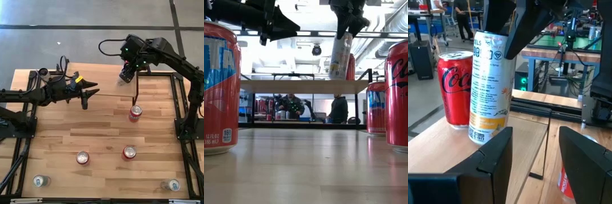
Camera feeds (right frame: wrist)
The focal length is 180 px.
Horizontal alignment with the red cola can located at 455,88 requires moving which way, left or right?
=> The side of the gripper that the red cola can located at 455,88 is on is the left.
How far is the red cola can located at 455,88 from me, looking through this camera? Give it in cm.
=> The range from the camera to the red cola can located at 455,88 is 29.1 centimetres.
